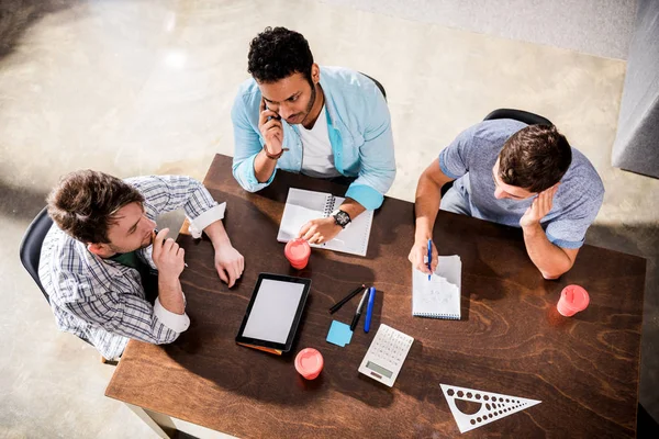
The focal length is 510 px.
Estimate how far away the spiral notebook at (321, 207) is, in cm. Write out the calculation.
Edge pixels: (282, 213), (371, 228)
True span across the view ≈ 32.4 cm
Span in the image = √((371 - 282)² + (228 - 213)²) = 90 px
Distance = focal length × true span / span in the image = 510 × 32.4 / 90 = 183.6 cm
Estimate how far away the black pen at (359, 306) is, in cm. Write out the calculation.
Edge pixels: (368, 287), (351, 330)
True span across the view ≈ 14.8 cm
Span in the image = √((368 - 351)² + (330 - 287)²) = 46 px
Distance = focal length × true span / span in the image = 510 × 14.8 / 46 = 164.1 cm
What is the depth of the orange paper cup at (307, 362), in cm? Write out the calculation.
Edge pixels: (309, 347), (309, 380)
True span across the view ≈ 9.8 cm
Span in the image = 380 - 347 = 33 px
Distance = focal length × true span / span in the image = 510 × 9.8 / 33 = 151.5 cm
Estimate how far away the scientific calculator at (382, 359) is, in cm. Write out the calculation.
Edge pixels: (398, 330), (373, 379)
True span across the view ≈ 17.0 cm
Span in the image = √((398 - 373)² + (379 - 330)²) = 55 px
Distance = focal length × true span / span in the image = 510 × 17.0 / 55 = 157.6 cm
